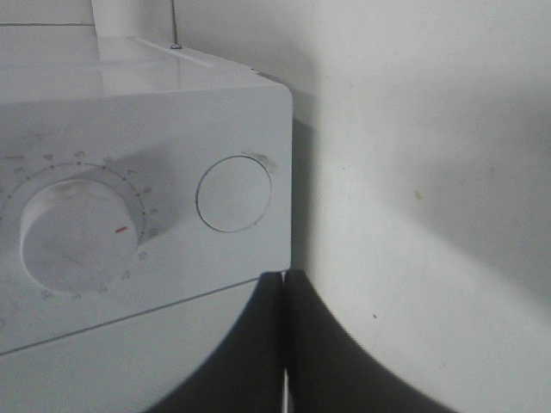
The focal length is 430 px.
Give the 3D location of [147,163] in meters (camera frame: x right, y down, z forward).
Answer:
(-0.048, -0.010, 0.162)

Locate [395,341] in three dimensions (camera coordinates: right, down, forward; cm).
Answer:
(4.5, 5.7, 16.3)

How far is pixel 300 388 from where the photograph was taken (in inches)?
3.19

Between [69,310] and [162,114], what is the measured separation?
85 millimetres

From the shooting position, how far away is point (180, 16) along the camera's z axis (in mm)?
363

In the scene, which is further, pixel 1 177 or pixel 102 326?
pixel 102 326

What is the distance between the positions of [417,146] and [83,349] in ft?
0.504

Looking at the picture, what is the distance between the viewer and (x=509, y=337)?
0.120m

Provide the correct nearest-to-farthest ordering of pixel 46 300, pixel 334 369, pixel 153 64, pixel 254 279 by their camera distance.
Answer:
pixel 334 369
pixel 254 279
pixel 46 300
pixel 153 64

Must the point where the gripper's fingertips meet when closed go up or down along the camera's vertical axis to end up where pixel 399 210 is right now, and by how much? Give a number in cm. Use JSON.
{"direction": "up", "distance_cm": 2.4}

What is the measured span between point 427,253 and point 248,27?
0.562ft

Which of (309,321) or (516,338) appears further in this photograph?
(516,338)

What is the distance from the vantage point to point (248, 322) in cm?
8.9

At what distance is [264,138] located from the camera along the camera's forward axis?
182 millimetres

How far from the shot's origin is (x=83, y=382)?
0.185 metres

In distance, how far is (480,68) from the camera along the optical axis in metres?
0.119

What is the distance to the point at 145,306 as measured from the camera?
0.184 meters

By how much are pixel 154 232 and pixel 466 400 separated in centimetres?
12.4

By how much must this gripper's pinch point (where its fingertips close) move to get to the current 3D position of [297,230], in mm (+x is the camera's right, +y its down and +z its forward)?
(11, -11, 104)

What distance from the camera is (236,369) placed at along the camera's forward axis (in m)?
0.071

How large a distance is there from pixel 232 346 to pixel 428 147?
0.306ft

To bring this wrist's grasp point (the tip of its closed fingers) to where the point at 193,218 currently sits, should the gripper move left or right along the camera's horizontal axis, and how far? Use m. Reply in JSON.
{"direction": "left", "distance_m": 0.034}

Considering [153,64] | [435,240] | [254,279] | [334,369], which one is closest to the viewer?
[334,369]

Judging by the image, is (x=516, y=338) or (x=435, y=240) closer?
(x=516, y=338)

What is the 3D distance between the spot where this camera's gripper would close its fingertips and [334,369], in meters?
0.048

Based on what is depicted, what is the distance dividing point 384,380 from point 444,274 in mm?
77

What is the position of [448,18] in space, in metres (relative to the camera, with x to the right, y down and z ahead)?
(0.051, -0.051, 0.127)
